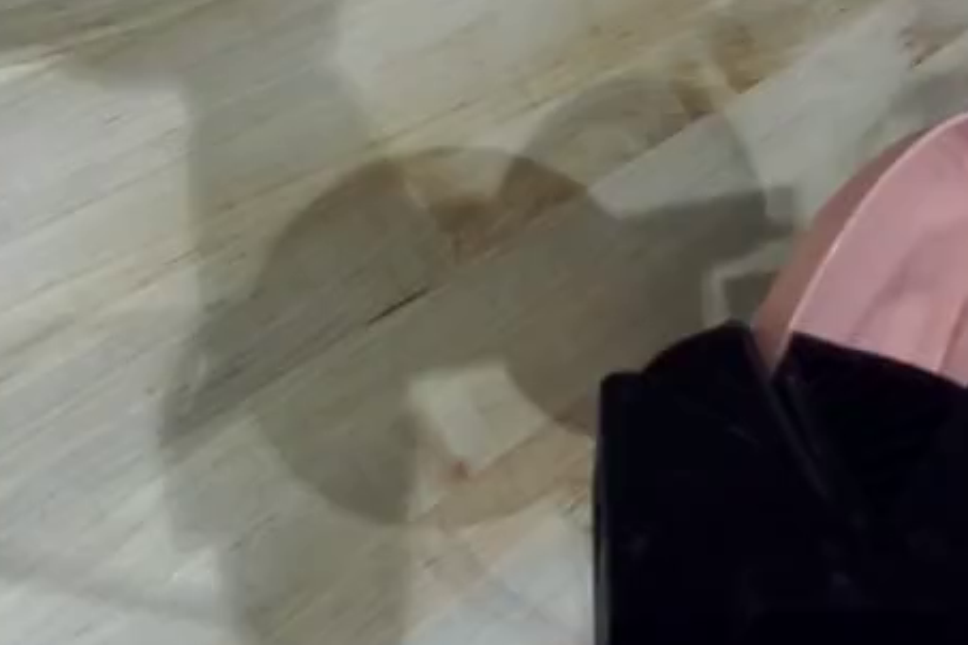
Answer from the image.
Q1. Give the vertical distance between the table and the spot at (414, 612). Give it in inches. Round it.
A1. 0

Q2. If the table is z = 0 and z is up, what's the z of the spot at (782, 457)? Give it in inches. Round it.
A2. 10

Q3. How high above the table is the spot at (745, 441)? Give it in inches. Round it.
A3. 10

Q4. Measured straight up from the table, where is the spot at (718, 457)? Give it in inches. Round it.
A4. 10

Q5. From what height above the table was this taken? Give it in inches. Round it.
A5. 13

